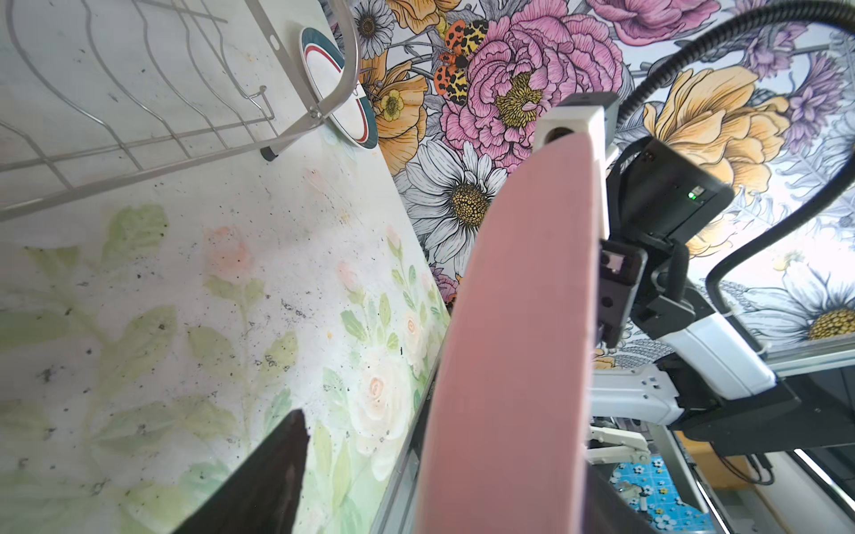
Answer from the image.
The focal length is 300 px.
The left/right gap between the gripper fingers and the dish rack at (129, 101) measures 214 millimetres to the left.
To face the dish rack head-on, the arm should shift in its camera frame up.
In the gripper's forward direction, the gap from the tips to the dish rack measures 185 millimetres.
